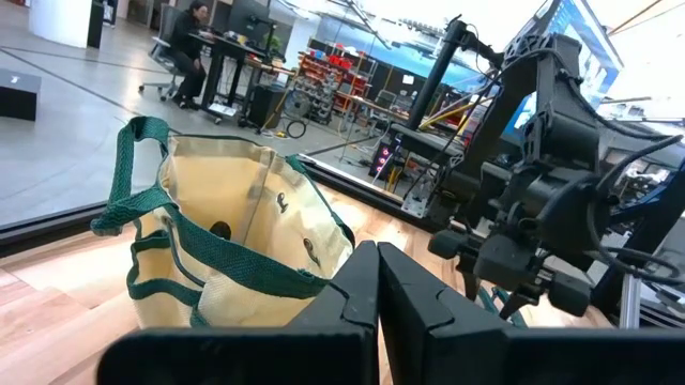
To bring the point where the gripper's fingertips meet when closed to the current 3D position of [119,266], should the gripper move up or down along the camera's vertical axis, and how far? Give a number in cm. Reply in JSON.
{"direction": "down", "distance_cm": 4.8}

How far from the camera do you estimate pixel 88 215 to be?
35.5 cm

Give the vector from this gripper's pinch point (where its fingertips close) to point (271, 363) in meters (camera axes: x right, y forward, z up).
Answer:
(-0.018, -0.073, 0.002)

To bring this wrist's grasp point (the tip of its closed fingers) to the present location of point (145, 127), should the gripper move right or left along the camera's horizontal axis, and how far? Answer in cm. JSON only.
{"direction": "left", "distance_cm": 15.5}

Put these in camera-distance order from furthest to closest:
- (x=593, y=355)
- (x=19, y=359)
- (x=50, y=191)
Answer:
(x=50, y=191) > (x=19, y=359) > (x=593, y=355)

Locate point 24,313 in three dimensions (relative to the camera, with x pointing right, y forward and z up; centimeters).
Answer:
(-23.6, 25.2, -8.7)

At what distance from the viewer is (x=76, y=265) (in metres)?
0.308

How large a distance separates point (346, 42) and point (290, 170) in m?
4.168

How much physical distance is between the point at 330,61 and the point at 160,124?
4109mm

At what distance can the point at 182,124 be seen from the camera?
2970mm

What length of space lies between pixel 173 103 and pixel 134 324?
146.34 inches

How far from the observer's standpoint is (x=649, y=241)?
0.680 m

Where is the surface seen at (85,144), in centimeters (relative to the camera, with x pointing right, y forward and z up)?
(-171.2, 225.4, 33.6)

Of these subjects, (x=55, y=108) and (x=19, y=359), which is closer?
(x=19, y=359)

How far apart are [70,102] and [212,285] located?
3477 millimetres

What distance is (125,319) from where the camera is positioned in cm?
27.5

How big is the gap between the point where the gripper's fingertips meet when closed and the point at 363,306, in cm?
4.4

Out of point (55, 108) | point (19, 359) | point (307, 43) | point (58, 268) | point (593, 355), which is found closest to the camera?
point (593, 355)

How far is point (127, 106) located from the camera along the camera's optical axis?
2.981 meters

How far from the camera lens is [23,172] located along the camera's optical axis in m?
1.774

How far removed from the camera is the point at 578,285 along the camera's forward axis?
0.404 meters

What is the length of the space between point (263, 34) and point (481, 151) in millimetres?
3516

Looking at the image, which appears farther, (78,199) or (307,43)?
(307,43)

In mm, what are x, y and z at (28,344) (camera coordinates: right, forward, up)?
(-216, 234, -101)

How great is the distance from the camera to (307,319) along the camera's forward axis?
0.060 metres

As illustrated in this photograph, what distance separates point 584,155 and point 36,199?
214.5cm

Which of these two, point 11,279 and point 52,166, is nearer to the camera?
point 11,279
